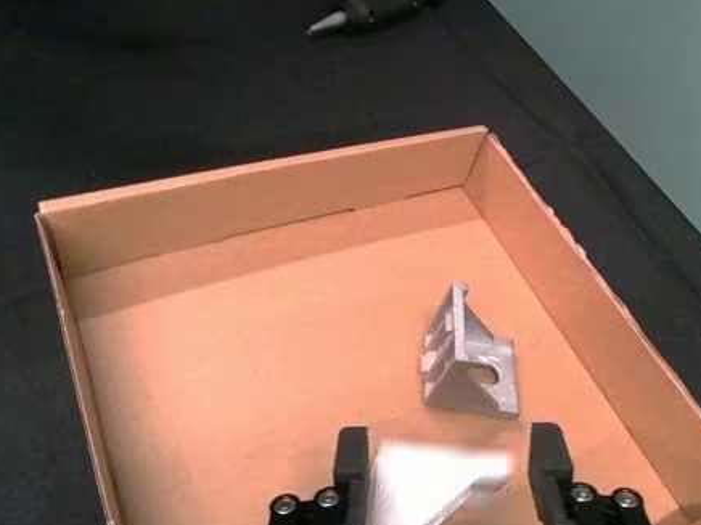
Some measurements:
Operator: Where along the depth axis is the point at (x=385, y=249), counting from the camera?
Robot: Around 11.9 in
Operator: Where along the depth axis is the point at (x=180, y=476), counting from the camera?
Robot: Around 8.9 in
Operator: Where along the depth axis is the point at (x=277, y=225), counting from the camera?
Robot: Around 11.6 in
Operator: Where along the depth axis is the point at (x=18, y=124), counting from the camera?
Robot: Around 11.8 in
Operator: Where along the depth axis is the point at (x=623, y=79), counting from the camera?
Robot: Around 27.4 in
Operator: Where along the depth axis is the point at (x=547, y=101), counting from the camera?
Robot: Around 15.7 in
